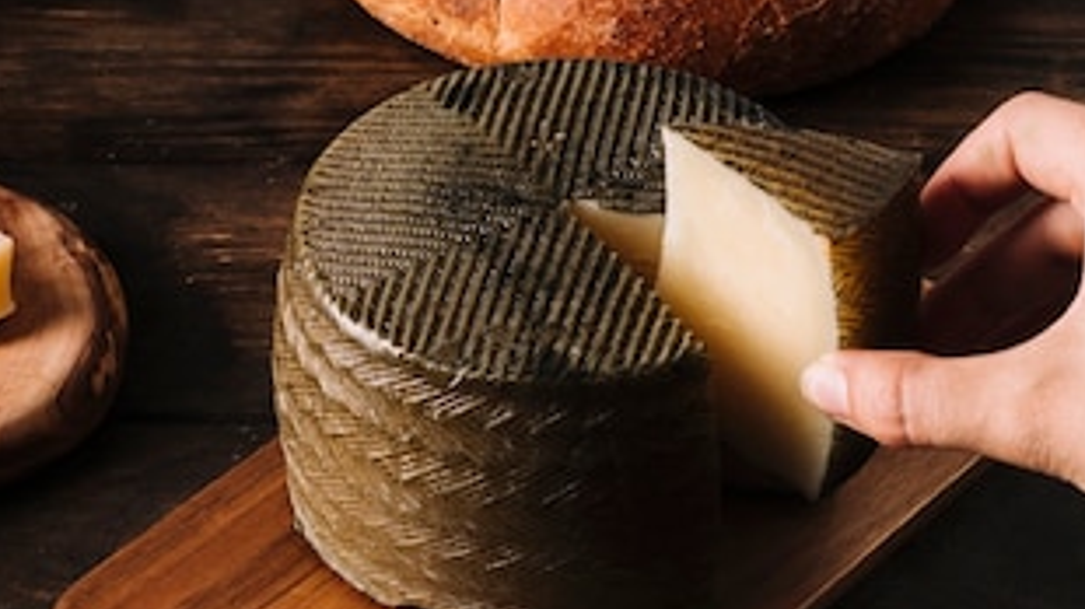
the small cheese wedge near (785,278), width approx. 0.07 m
